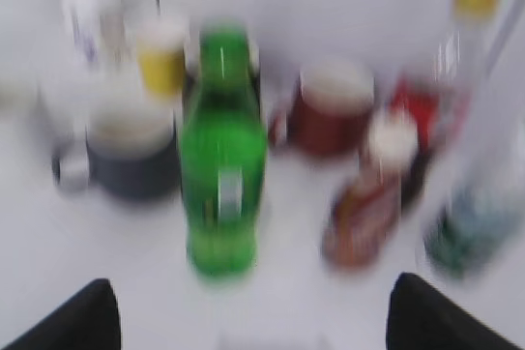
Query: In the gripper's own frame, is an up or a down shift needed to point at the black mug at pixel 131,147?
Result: Down
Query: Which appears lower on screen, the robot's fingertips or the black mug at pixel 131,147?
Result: The robot's fingertips
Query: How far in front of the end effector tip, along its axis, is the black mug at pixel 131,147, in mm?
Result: Approx. 292 mm
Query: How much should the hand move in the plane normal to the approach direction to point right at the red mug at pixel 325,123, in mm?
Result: Right by 73 mm / down by 38 mm
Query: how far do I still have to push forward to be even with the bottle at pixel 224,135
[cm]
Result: Approx. 17.4 cm
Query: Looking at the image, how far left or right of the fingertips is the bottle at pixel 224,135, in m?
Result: Left by 0.016 m
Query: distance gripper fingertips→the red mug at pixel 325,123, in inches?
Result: Approx. 14.5 in
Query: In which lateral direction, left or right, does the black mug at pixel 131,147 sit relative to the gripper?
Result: Left
